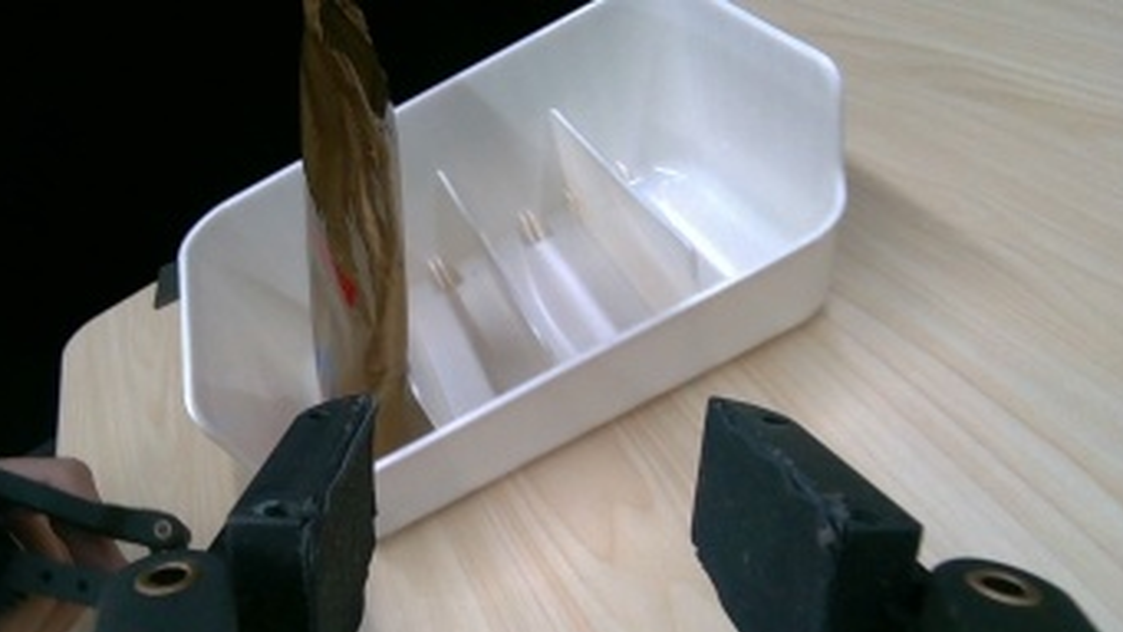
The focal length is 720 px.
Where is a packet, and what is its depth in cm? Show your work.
Pixel: (357, 294)
Opposite edges: (308, 232), (399, 222)
Span in pixels = √((399 - 308)² + (232 - 222)²) = 92 px
Real span ≈ 3.0 cm
Distance = focal length × real span / span in pixels = 720 × 3.0 / 92 = 23.5 cm
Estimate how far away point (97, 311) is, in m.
1.162
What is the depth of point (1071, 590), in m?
0.194
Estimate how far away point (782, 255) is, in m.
0.233
